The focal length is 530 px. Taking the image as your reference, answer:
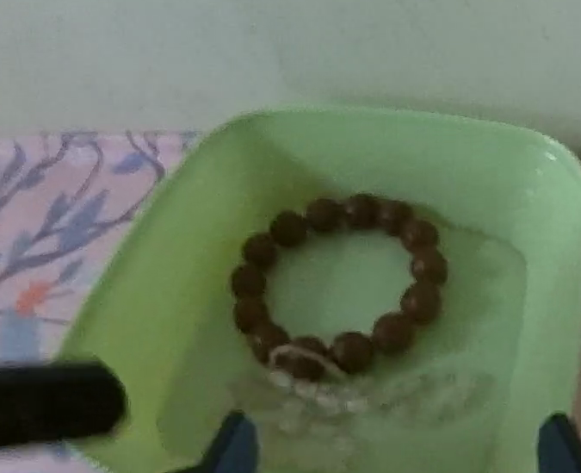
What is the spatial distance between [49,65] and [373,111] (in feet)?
0.768

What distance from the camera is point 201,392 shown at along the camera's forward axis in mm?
214

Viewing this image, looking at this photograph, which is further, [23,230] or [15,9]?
[23,230]

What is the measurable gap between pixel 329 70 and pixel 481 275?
0.116m

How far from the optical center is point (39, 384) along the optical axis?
0.365ft

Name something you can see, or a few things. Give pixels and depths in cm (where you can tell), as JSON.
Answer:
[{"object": "light green tray", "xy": [560, 306], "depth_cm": 15.0}, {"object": "clear bead bracelet", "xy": [362, 409]}, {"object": "brown bead bracelet", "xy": [341, 284]}]

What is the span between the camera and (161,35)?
264 millimetres

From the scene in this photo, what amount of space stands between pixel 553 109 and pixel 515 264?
69 mm

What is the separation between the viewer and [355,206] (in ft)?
0.791

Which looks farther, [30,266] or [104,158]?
[104,158]

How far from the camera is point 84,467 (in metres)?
0.210

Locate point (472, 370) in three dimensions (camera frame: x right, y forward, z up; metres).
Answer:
(0.067, 0.185, -0.050)

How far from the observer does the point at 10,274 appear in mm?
318

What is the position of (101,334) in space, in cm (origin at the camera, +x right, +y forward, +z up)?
(-7.6, 19.9, -3.6)

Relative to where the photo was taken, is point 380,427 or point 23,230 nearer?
point 380,427

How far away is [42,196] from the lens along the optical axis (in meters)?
0.363

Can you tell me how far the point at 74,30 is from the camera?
286mm

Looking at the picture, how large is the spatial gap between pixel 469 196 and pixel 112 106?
24.1 cm
